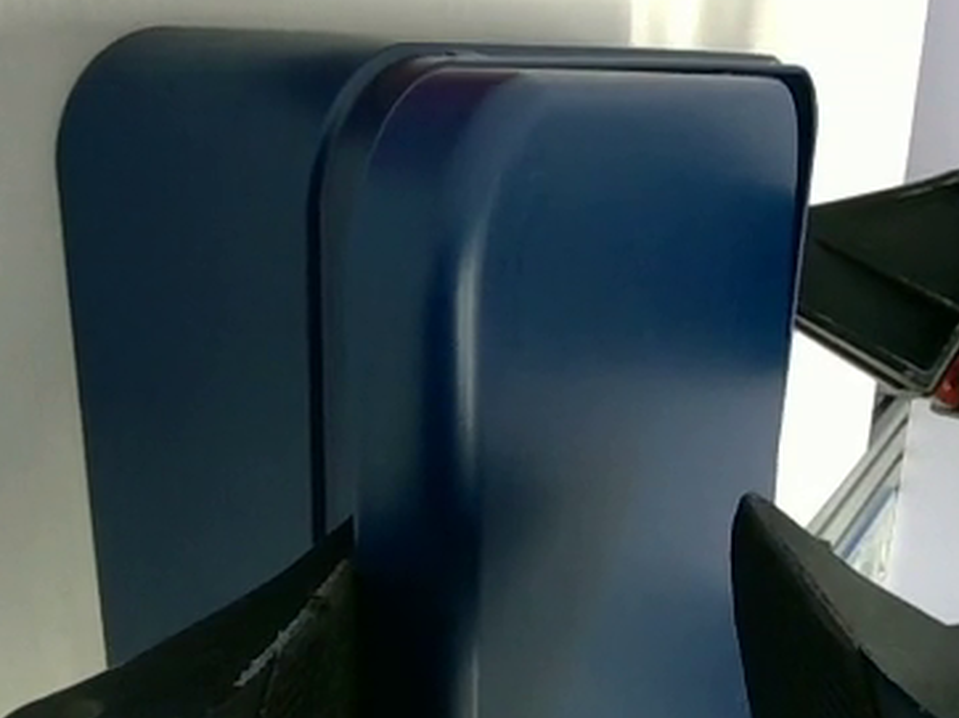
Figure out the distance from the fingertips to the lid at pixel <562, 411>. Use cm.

2.0 centimeters

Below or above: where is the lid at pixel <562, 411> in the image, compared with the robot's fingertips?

above

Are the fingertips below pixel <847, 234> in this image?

yes

